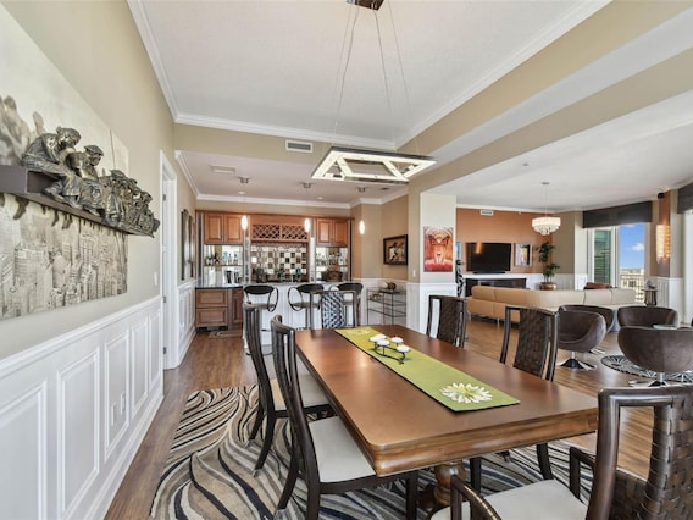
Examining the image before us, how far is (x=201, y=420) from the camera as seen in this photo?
304 cm

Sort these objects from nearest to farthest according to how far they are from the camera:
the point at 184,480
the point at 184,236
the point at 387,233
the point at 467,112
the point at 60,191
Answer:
the point at 60,191
the point at 184,480
the point at 467,112
the point at 184,236
the point at 387,233

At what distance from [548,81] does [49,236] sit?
3.37 metres

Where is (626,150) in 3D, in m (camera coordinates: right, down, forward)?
(4.21, -1.64, 5.03)

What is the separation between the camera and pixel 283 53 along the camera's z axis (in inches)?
118

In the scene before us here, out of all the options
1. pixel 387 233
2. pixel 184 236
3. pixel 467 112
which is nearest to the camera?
pixel 467 112

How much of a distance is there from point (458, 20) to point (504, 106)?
3.07 ft

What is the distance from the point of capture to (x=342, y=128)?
4.61 m

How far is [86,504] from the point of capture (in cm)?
174

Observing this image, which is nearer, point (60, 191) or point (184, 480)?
point (60, 191)

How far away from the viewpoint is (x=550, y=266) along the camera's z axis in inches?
392

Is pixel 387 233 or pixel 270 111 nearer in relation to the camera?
pixel 270 111

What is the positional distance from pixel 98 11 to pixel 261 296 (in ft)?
14.3

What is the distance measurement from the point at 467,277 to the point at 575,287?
3282 millimetres

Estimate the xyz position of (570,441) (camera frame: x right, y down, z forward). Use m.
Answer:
(1.77, 1.43, 2.65)

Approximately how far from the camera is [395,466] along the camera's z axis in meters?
1.16

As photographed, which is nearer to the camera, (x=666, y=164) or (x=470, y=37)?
(x=470, y=37)

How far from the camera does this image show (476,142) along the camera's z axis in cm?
404

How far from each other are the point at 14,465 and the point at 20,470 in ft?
0.16

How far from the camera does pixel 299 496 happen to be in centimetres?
204

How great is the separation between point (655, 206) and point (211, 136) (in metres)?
9.66

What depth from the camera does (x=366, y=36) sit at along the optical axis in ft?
9.09

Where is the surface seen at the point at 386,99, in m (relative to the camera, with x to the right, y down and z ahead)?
(0.45, -1.79, 3.80)
